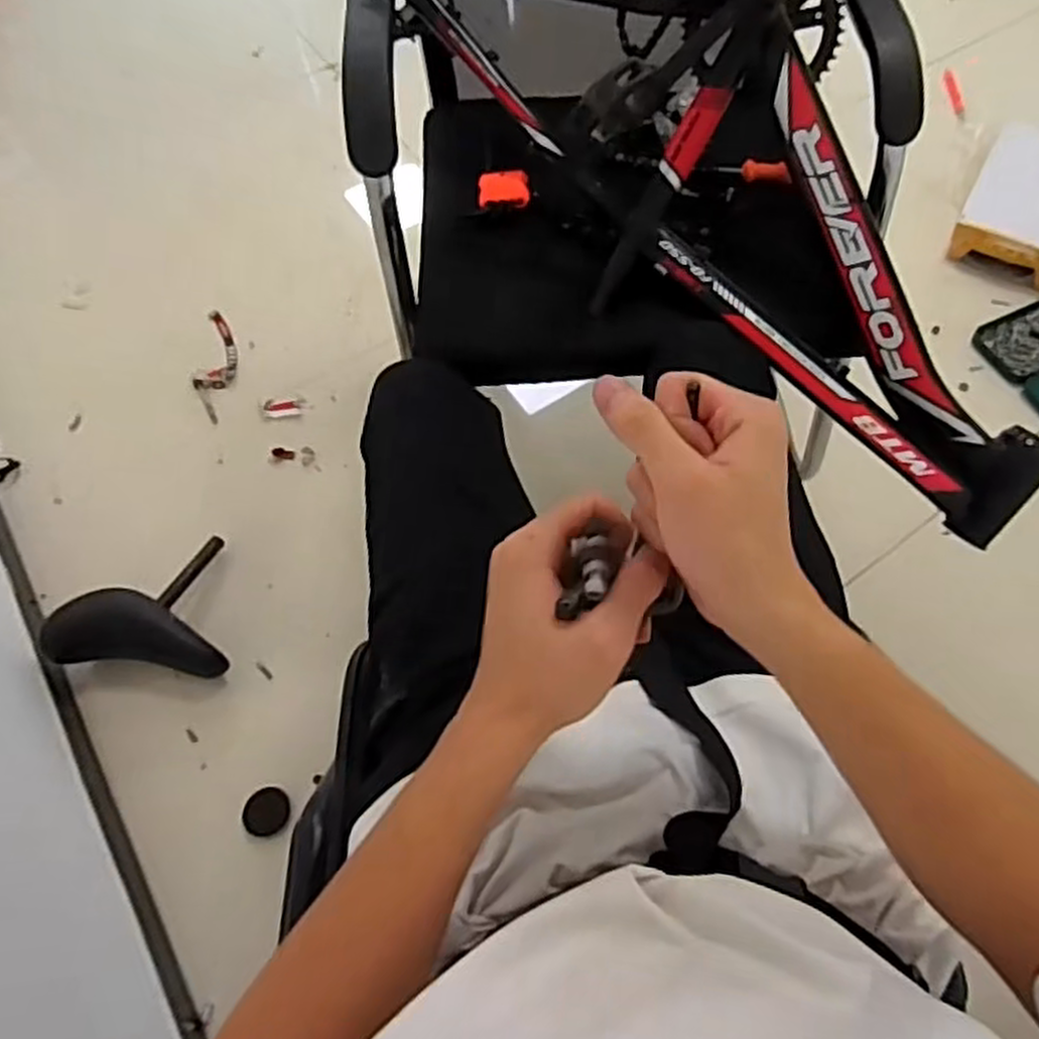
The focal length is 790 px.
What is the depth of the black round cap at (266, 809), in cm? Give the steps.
Endpoints: (267, 785), (267, 838)
Actual size ≈ 6.6 cm
Apparent size = 838 - 785 = 53 px
Distance = focal length * actual size / apparent size = 790 * 6.6 / 53 = 98.4 cm
